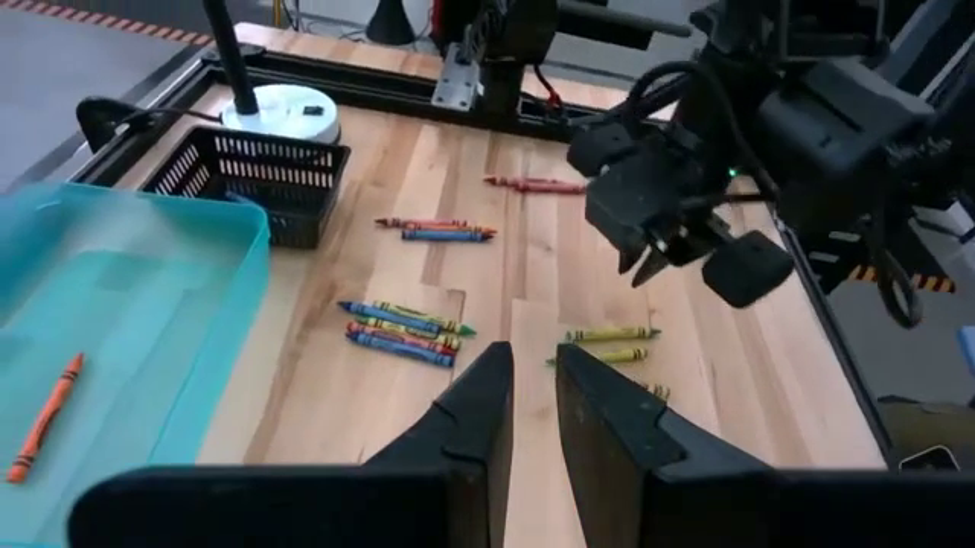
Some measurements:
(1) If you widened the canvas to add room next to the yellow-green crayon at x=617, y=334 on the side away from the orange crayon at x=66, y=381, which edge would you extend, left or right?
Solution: right
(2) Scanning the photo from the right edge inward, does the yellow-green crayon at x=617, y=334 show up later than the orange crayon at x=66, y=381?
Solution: no
